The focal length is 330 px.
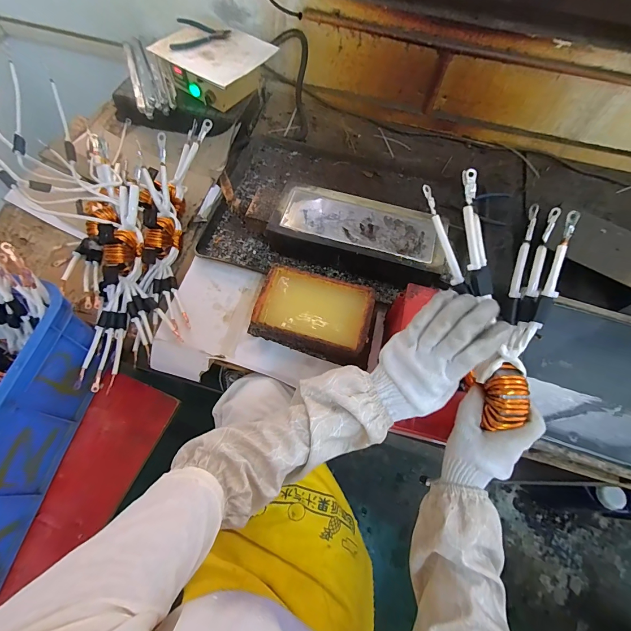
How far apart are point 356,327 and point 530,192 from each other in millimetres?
648

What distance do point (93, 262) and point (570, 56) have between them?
1.112 m

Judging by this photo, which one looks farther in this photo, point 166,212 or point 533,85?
point 533,85

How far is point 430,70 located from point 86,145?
882mm

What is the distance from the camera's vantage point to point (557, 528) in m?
1.191

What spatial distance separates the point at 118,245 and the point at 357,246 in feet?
1.424

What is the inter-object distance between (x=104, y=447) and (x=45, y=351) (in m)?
0.220

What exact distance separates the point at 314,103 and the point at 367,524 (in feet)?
4.550

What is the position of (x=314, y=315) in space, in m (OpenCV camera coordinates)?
(-0.001, 0.000, 0.583)

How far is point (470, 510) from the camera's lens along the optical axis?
37.0cm

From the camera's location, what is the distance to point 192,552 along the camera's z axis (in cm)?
27.0

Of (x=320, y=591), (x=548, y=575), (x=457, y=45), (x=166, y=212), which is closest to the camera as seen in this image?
(x=320, y=591)

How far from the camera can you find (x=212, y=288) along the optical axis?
668 mm

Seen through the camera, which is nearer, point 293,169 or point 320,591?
point 320,591

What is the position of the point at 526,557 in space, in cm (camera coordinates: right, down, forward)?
(73.8, 84.7, 116.1)

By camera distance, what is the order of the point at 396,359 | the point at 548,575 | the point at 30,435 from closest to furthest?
1. the point at 396,359
2. the point at 30,435
3. the point at 548,575

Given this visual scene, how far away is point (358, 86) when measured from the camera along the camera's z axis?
0.917m

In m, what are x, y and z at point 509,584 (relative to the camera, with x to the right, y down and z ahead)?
(0.656, 0.913, 1.125)

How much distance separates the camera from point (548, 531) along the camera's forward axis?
118.5 centimetres

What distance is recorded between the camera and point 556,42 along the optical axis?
28.66 inches

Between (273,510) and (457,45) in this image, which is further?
(457,45)

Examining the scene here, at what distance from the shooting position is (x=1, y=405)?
1.461ft

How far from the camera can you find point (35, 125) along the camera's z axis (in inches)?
45.75
